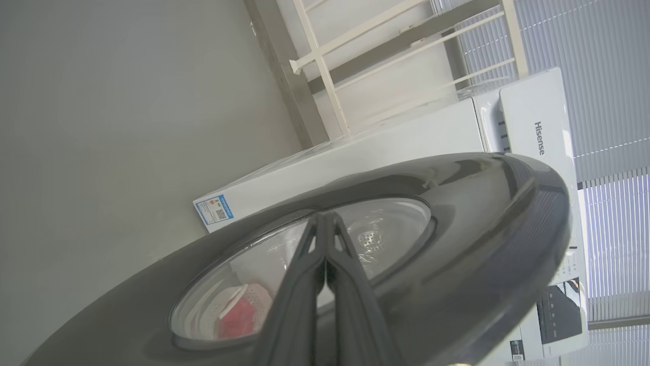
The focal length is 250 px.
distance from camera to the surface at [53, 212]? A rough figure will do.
Approx. 45 cm
